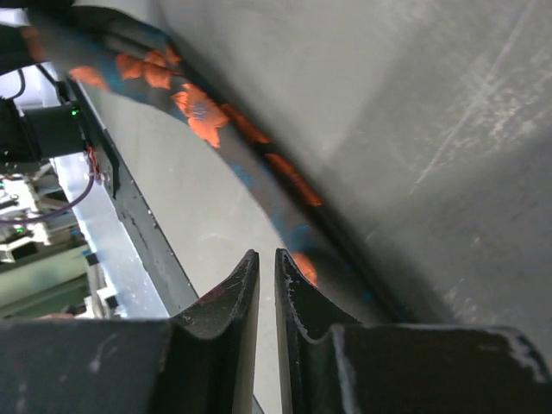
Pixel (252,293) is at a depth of 9.8cm.
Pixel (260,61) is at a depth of 15.1cm.
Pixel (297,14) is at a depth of 12.6cm.
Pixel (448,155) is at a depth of 10.0cm.
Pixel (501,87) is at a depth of 8.4cm.
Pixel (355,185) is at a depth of 13.2cm.
